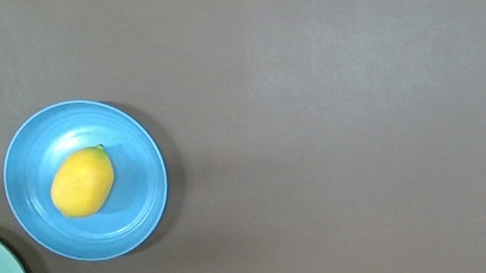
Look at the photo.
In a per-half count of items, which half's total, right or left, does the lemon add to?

left

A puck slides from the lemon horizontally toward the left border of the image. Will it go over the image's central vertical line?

no

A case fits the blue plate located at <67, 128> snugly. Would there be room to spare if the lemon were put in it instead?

yes

